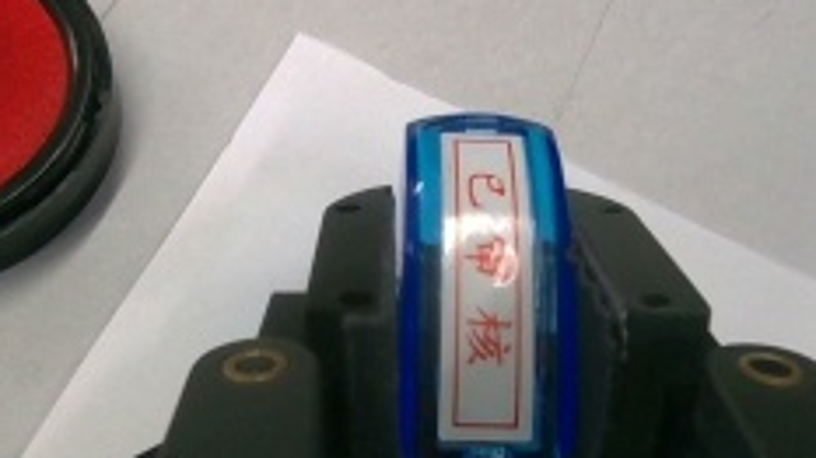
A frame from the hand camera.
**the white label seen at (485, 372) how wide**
That'd be about 1.1 cm.

